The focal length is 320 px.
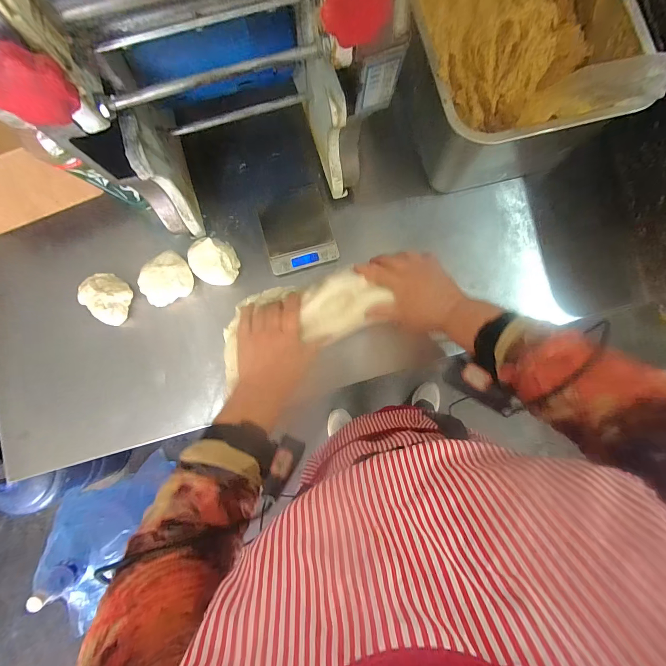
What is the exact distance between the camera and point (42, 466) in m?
0.465

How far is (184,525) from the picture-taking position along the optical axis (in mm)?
281

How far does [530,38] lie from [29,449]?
91.6cm

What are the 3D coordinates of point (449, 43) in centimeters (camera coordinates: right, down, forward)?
(16.2, -40.0, 44.6)

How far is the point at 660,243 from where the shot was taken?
0.461 meters

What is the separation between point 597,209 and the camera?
53.7cm

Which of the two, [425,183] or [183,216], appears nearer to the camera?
[183,216]

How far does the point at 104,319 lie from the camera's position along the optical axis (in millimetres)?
467

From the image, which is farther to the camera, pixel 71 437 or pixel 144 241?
pixel 144 241

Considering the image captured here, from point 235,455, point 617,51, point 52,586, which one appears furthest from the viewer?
point 52,586

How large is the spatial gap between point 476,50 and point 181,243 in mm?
520

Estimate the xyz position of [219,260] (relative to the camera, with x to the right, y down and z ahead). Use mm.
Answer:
(-162, -104, 461)

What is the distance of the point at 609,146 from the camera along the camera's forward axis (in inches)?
19.44

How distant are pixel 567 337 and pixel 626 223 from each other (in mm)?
342

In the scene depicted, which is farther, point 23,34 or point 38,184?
point 38,184

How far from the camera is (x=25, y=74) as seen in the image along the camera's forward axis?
0.183 meters

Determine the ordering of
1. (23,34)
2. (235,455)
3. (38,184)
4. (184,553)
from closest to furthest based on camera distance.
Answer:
(23,34), (184,553), (235,455), (38,184)

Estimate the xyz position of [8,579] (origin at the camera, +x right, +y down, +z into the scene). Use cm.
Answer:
(-122.0, 92.8, 121.3)

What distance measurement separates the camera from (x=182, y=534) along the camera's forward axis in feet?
0.911

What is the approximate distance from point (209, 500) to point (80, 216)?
49.1cm

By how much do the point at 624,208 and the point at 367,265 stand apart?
1.366 ft

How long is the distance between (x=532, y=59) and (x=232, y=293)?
0.541 meters

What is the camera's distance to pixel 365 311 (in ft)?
1.401
